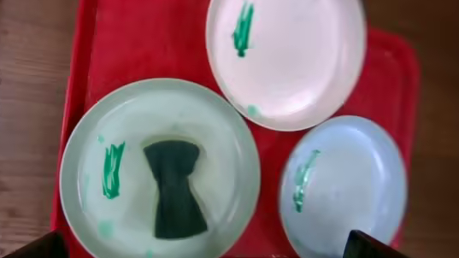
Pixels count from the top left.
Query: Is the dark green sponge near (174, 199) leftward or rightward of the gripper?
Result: For the dark green sponge near (174, 199), it's left.
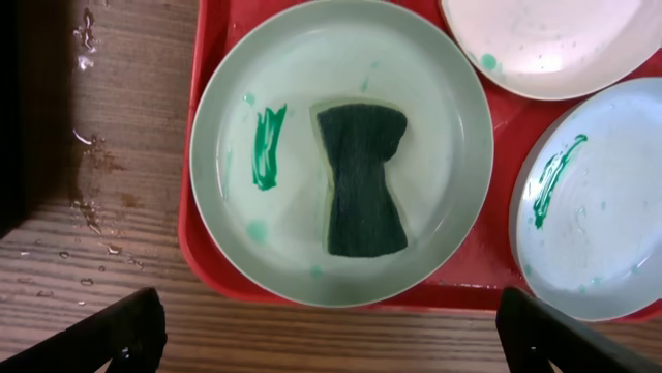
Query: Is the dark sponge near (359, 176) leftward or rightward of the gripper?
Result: For the dark sponge near (359, 176), it's right.
